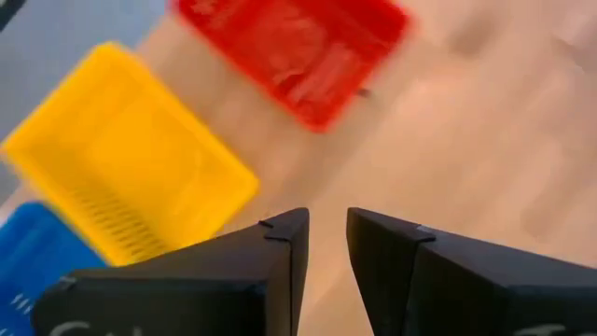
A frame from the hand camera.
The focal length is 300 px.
Query: Is the gripper located right or left of the blue basket at column 44, row 251 in the camera view?
Result: Right.
Query: Judging by the image, which way, down or up, should the yellow basket at column 140, row 177 go to reach the blue basket at column 44, row 251?
Result: Down.
Query: Does a 20 cm forward stroke of the gripper carry the fingertips past the yellow basket at column 140, row 177?
Result: Yes.
Query: Does the yellow basket at column 140, row 177 have to be shifted right or left in the frame to come in line with the gripper?
Result: Right.
